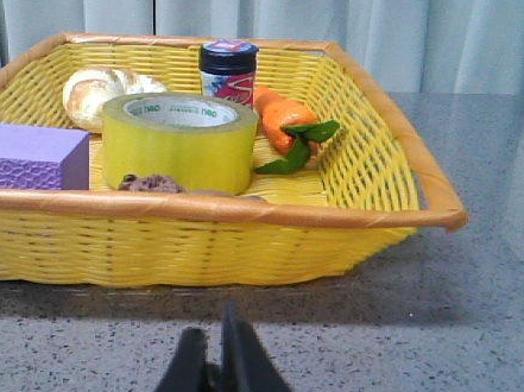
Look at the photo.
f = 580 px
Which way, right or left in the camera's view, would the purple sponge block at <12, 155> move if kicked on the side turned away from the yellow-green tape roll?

right

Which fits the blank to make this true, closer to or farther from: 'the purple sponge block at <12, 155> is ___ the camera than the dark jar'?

closer to

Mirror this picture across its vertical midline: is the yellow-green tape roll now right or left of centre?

right

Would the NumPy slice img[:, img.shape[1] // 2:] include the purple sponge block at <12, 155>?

no

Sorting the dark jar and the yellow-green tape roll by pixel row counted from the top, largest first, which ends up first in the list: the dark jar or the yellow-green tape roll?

the yellow-green tape roll

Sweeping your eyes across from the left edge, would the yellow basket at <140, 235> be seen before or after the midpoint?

before

